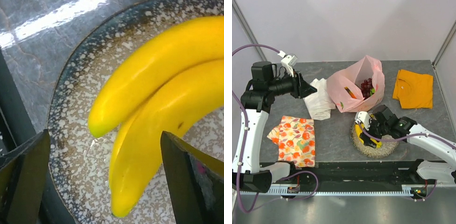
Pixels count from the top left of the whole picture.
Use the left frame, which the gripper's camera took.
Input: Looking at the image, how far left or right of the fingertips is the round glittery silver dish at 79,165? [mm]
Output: left 27mm
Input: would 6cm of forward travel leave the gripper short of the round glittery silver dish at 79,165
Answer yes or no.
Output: no
